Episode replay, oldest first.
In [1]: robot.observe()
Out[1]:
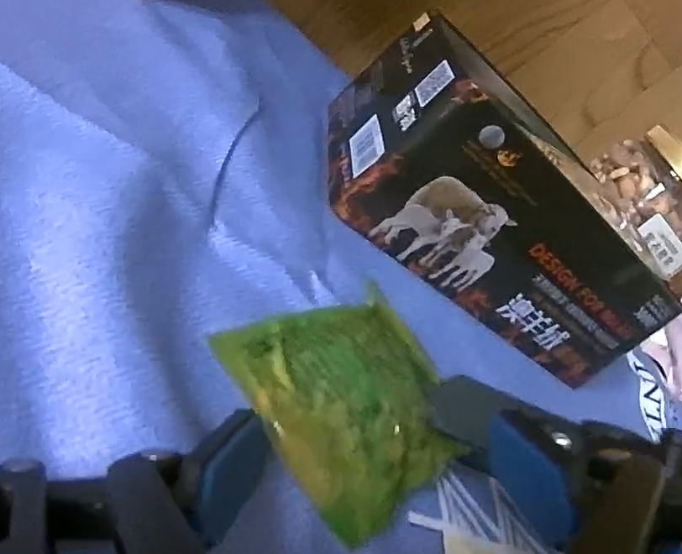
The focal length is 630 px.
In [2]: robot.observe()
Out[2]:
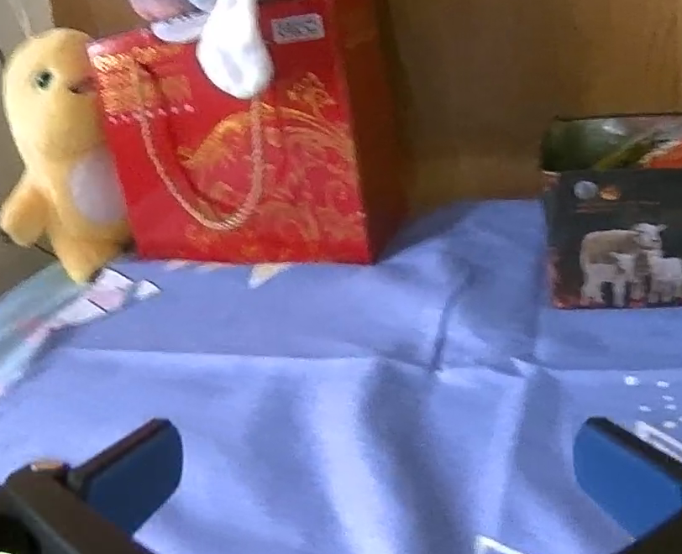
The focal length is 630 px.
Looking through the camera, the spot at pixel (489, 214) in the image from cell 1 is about 27 cm away.
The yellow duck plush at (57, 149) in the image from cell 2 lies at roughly 47 cm from the camera.
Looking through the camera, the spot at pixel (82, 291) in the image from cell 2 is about 48 cm away.
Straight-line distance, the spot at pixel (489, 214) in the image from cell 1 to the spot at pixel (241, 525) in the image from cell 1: 18 cm.
